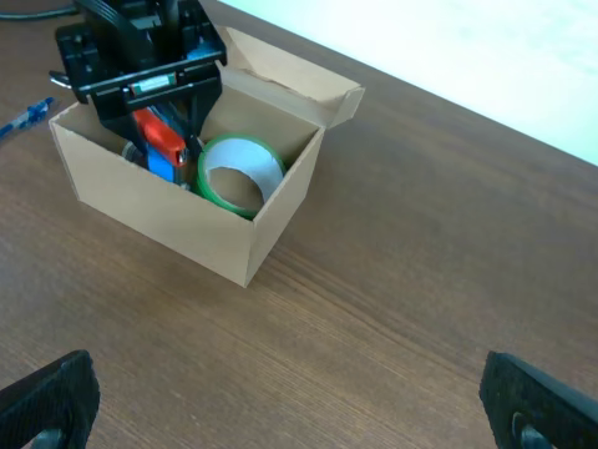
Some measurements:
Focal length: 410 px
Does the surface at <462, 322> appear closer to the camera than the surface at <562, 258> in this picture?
yes

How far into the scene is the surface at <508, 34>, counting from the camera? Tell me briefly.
53.8 cm from the camera.

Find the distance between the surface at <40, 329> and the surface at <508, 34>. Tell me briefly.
Straight line: 63.3 cm.

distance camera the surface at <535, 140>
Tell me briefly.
Approximately 60.7 cm.

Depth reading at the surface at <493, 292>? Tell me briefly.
Somewhere near 42.5 cm.

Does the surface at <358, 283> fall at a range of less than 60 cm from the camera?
yes

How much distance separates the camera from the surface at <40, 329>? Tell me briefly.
Looks like 32.2 cm.

